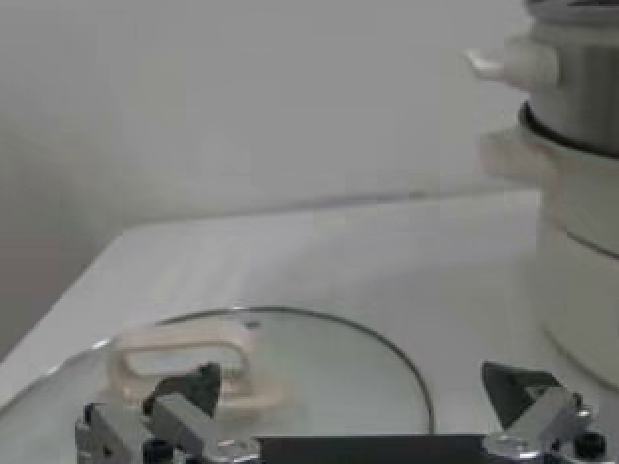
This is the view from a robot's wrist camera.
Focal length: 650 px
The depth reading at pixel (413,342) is 467 millimetres.
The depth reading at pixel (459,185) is 726 millimetres.
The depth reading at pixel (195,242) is 696 millimetres.
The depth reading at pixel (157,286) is 606 millimetres.
